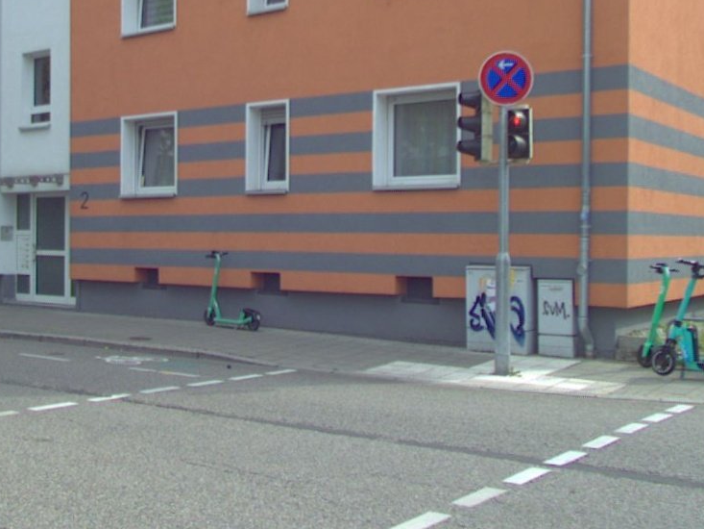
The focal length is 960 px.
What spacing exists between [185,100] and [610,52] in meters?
6.65

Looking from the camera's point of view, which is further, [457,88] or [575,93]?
[457,88]

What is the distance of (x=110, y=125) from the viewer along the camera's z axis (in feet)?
53.7

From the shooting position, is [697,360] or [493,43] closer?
[697,360]

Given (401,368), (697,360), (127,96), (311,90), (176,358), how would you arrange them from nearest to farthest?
(697,360)
(401,368)
(176,358)
(311,90)
(127,96)

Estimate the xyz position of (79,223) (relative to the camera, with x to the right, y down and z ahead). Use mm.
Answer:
(-4888, -698, 16749)

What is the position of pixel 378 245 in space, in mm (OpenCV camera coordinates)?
(346, -254, 13708)

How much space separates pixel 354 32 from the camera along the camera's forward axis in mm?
13815

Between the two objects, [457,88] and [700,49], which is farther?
[700,49]

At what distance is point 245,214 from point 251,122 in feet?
4.64

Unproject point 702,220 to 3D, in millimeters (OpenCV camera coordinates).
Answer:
(4926, -634, 14901)

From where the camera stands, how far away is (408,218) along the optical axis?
1345 centimetres

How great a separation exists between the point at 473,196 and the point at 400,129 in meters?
1.83

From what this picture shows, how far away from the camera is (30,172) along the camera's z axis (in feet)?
57.6

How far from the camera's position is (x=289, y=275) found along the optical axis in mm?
14461

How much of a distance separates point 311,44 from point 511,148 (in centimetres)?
343

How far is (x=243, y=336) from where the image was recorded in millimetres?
14242

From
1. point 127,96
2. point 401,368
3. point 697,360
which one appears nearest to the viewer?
point 697,360

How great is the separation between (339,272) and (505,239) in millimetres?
2478

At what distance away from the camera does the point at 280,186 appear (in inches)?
588

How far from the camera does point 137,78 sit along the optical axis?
16.0m

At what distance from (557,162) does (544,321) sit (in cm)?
191

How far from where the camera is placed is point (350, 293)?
549 inches
